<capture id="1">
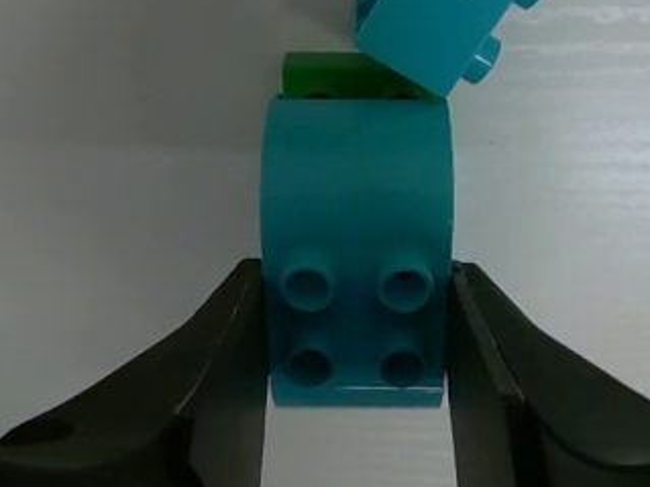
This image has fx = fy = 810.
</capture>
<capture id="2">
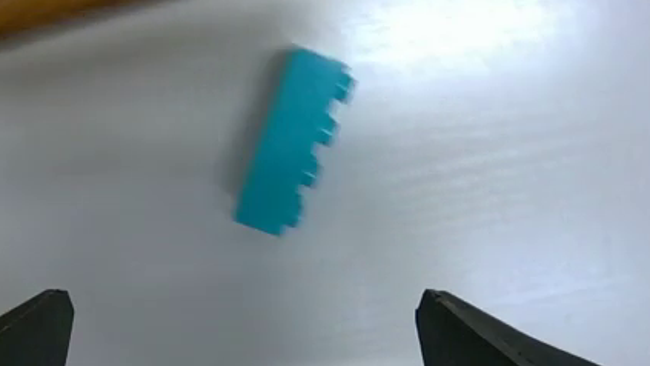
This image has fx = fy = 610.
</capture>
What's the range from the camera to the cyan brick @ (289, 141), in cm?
20.6

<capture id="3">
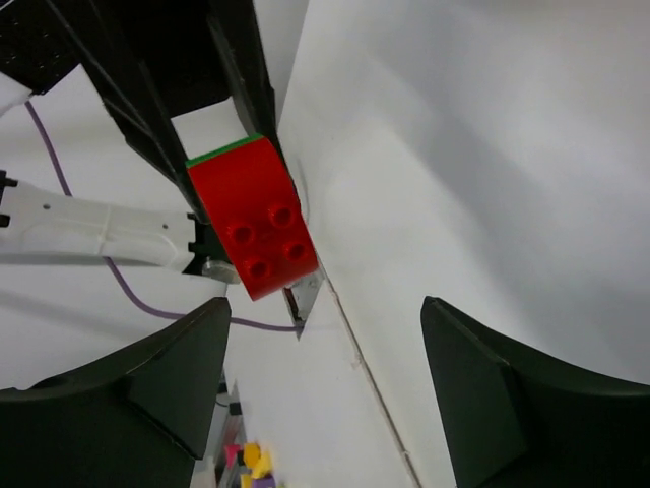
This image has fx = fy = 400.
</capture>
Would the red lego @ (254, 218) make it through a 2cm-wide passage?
No.

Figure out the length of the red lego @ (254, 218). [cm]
5.7

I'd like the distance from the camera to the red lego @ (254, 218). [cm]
14.6

